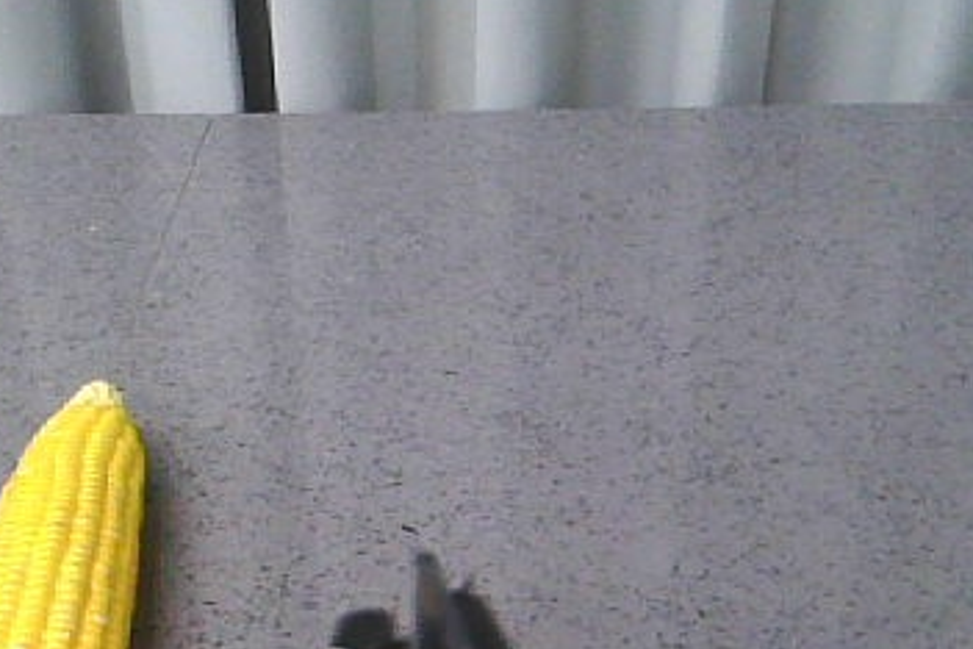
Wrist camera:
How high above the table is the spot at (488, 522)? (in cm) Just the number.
0.0
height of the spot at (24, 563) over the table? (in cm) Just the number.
4.5
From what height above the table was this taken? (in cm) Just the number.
30.0
